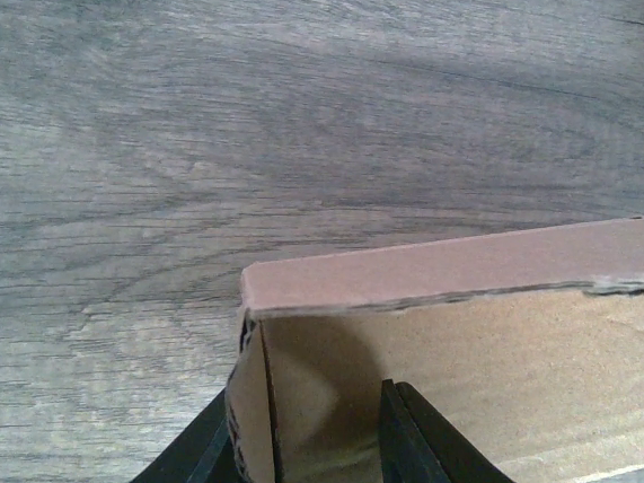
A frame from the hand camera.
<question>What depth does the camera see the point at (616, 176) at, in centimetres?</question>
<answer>21.7 centimetres</answer>
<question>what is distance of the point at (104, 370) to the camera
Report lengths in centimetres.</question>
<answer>16.8 centimetres</answer>
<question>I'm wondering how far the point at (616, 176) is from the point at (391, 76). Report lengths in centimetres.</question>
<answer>12.1 centimetres</answer>
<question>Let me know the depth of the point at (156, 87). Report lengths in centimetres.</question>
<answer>18.5 centimetres</answer>
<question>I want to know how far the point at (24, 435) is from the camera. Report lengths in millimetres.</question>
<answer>161 millimetres</answer>
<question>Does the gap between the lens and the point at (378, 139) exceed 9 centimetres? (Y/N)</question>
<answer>Y</answer>
